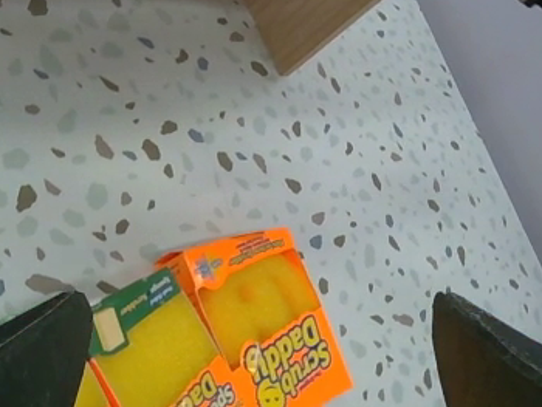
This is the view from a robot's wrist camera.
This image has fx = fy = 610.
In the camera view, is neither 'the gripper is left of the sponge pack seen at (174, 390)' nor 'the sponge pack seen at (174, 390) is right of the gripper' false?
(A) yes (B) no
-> B
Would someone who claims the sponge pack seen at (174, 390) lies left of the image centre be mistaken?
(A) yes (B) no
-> B
